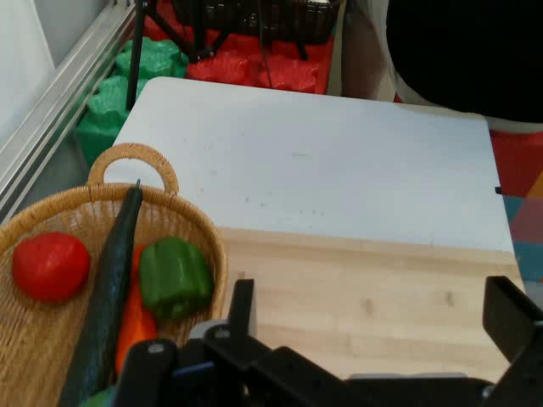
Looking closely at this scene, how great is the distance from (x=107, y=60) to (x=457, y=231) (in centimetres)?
72.7

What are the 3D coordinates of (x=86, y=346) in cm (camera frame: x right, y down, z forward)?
(-17.7, 13.7, 49.4)

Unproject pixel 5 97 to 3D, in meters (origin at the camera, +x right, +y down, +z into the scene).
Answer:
(-0.395, -0.156, 0.768)

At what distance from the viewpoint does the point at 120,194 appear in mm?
601

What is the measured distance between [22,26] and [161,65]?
572 millimetres

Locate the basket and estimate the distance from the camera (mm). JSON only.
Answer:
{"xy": [209, 247], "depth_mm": 572}

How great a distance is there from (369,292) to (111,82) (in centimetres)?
72.4

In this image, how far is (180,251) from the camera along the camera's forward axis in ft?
1.765

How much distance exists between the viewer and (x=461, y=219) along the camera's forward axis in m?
0.688

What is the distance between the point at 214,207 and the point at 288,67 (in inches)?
35.38

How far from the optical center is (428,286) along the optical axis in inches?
24.05

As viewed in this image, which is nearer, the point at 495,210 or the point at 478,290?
the point at 478,290

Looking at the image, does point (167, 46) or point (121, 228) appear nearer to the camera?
point (121, 228)

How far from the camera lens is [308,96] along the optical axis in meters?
0.875

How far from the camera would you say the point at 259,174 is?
74.0cm

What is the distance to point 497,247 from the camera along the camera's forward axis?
65.6cm

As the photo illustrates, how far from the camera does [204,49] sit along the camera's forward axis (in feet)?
4.833

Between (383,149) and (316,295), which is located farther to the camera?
(383,149)
